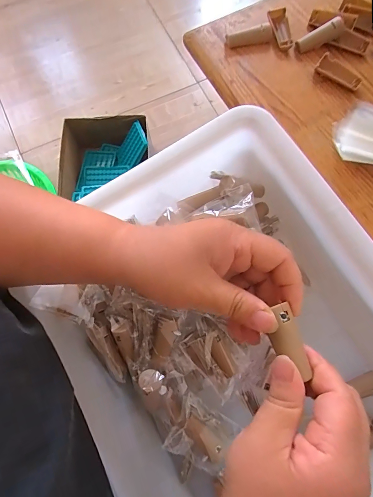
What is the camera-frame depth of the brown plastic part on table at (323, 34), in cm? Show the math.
Edges: (296, 51), (344, 22)
Real span across the view ≈ 6.1 cm
Apparent span = sqrt((344 - 296)^2 + (51 - 22)^2) = 56 px
Focal length ≈ 300 px
Depth = focal length * real span / apparent span = 300 * 6.1 / 56 = 32.7 cm
